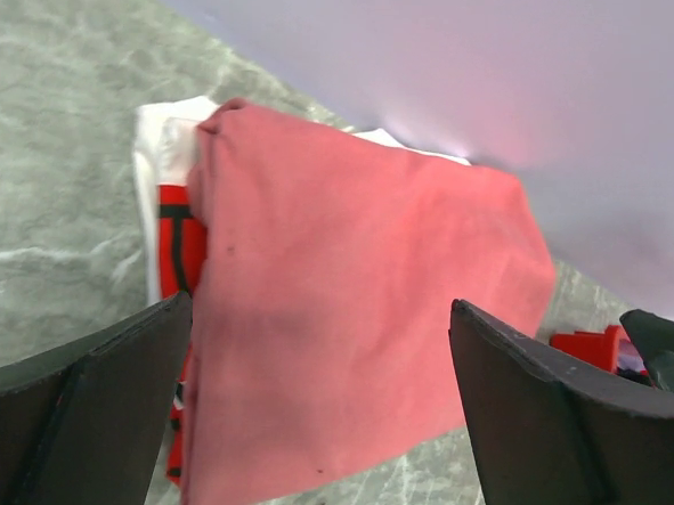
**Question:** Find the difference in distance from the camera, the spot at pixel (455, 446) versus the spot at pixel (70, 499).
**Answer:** approx. 33.8 centimetres

